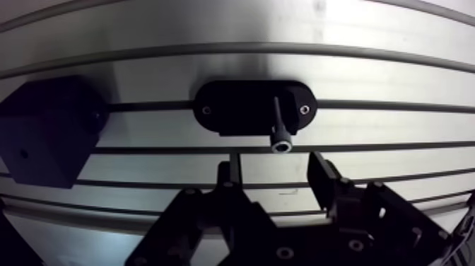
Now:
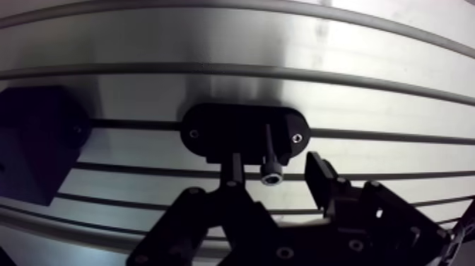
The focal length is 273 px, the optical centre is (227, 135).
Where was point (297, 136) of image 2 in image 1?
[304, 107]
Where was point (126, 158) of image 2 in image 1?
[143, 140]
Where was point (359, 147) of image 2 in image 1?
[366, 117]
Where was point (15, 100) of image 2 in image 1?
[33, 91]
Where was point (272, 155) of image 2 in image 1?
[281, 125]
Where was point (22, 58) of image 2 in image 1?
[37, 52]
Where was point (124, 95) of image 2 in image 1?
[138, 78]
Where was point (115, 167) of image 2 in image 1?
[133, 149]
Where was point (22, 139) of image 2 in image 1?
[44, 125]
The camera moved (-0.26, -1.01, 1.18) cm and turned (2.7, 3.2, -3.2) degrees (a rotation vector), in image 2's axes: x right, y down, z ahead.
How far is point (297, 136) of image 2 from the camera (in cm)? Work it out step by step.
Same point in image 1: (304, 107)
Lens distortion: small
Corrected for the turn = (304, 107) rotated by (-2.7, -3.2, 3.2) degrees = (289, 124)
Parallax in y = 124 − 136 = -12 px
Pixels from centre = 124 − 135 = -11 px
Depth = (focal length × move down − pixels from centre × move ahead) ÷ parallax = (273 × (-1.01) − (-11) × 1.18) ÷ (-12) = (-275.73 − (-12.98)) ÷ (-12) = -262.75 ÷ (-12) = 21.9 cm
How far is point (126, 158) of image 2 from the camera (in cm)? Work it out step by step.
Same point in image 1: (143, 140)
Lens distortion: too large to triangulate
Depth ≈ 23.8 cm
